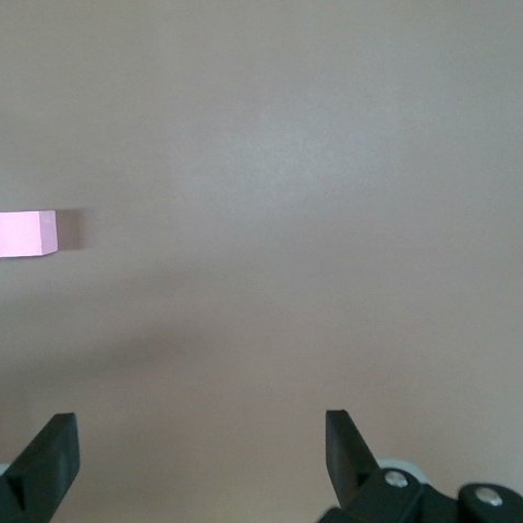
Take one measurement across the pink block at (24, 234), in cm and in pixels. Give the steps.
Physical size ≈ 5.7 cm
Opposite edges: (23, 211), (25, 255)
Size in pixels = √((25 − 23)² + (255 − 211)²) = 44 px
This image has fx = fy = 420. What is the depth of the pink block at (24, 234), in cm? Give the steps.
Depth = focal length × physical size ÷ size in pixels = 420 × 5.7 ÷ 44 = 54.4 cm
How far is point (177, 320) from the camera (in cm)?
63.2
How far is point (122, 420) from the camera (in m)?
0.649
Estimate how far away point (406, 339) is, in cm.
64.6
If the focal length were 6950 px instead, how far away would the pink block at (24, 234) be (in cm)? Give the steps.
Depth = focal length × physical size ÷ size in pixels = 6950 × 5.7 ÷ 44 = 900.3 cm
